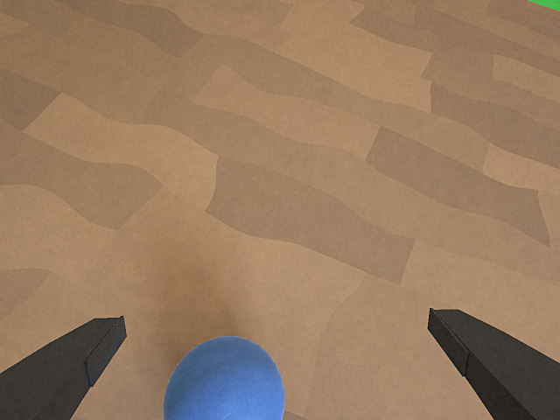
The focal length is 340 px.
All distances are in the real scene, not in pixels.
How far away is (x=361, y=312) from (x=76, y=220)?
23.4 centimetres

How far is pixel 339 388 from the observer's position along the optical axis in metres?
0.231

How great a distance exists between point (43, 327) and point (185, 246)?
4.17 inches

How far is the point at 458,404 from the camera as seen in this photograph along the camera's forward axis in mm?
236

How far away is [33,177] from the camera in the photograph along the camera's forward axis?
0.917 feet

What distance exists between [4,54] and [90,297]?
281mm

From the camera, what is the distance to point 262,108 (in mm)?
350

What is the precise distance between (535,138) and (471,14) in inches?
9.32

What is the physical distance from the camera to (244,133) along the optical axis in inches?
13.03

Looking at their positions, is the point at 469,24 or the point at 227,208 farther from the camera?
the point at 469,24

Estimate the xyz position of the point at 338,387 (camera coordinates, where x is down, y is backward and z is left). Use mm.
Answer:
(121, -231, -40)

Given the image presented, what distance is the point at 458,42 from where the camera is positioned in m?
0.456

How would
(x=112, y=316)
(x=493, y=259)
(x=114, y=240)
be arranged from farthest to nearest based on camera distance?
(x=493, y=259) > (x=114, y=240) > (x=112, y=316)

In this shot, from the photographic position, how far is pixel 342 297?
0.861ft

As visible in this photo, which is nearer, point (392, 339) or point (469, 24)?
point (392, 339)

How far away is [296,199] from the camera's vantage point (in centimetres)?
30.1

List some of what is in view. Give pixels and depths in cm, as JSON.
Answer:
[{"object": "ball", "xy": [225, 383], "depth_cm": 16.6}]

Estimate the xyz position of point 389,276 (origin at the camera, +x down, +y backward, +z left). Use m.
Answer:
(0.054, -0.276, -0.090)
